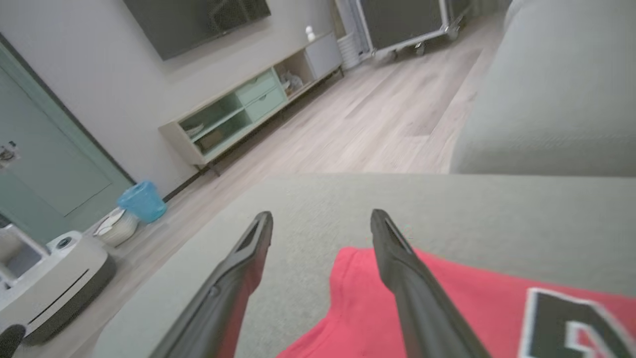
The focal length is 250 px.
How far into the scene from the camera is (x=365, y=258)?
0.689 feet

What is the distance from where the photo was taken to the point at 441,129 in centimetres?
111.0

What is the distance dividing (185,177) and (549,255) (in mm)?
2299

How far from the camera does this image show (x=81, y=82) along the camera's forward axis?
5.041ft

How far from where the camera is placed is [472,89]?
1287mm

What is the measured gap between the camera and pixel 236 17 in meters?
2.118

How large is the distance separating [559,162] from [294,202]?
1.342ft

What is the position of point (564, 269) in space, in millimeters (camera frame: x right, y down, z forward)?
(186, 53, 176)

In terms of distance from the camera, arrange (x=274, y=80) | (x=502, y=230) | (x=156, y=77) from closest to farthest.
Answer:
(x=502, y=230)
(x=156, y=77)
(x=274, y=80)

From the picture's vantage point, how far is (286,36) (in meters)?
2.588

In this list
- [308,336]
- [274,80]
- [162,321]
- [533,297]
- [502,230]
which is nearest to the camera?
[533,297]

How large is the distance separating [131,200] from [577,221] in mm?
2118

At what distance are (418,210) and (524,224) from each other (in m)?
0.101

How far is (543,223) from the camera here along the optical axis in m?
0.214

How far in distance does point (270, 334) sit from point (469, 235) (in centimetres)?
21.7

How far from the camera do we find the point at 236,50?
7.330 feet

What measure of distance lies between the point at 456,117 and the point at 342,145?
0.590 m

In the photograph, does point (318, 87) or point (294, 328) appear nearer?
point (294, 328)

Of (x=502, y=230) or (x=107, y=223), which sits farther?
(x=107, y=223)

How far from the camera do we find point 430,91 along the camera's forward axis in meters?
1.502

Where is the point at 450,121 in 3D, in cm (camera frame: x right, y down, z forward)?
(62.3, -36.4, 113.8)

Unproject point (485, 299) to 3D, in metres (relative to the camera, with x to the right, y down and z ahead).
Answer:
(0.101, 0.061, 0.145)

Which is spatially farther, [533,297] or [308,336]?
[308,336]
